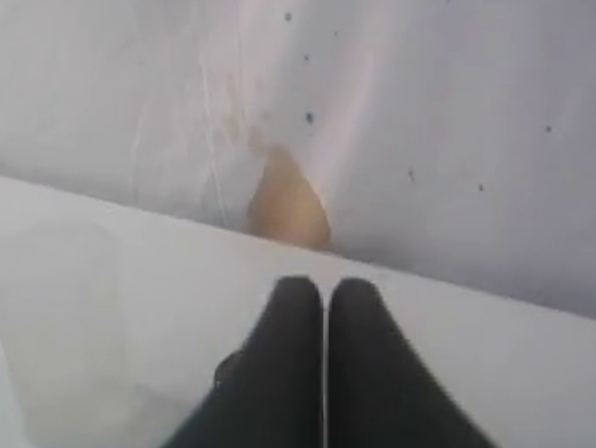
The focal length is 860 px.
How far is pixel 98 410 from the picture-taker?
69.7 cm

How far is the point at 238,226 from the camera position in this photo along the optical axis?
3.499ft

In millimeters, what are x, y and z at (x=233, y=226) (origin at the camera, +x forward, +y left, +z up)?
(1071, 80, -3)

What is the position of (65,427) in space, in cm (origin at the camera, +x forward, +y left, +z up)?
(68.5, 17.7, -15.4)

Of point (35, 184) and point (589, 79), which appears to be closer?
point (589, 79)

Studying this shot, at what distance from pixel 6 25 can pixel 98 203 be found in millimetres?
251

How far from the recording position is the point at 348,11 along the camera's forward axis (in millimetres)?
864

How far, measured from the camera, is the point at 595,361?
0.734 m

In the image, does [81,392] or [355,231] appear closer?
[81,392]

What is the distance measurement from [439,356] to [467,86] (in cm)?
26.0

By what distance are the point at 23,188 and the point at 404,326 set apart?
0.596 m

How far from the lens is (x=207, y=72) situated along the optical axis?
3.230 ft

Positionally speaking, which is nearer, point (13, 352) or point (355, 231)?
point (13, 352)

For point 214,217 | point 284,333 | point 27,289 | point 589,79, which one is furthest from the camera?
point 214,217

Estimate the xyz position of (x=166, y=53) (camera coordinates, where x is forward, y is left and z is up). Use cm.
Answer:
(99.1, 15.3, 19.8)

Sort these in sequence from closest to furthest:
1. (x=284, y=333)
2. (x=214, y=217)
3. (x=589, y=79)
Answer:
(x=284, y=333), (x=589, y=79), (x=214, y=217)

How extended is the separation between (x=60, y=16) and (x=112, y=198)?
0.248 metres

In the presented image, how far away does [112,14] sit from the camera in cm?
98.5

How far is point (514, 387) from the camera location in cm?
71.1

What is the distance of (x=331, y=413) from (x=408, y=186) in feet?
2.705

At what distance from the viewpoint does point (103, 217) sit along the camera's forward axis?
1102 mm

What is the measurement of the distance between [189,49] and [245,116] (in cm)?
10.0

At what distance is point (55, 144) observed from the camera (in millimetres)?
1118
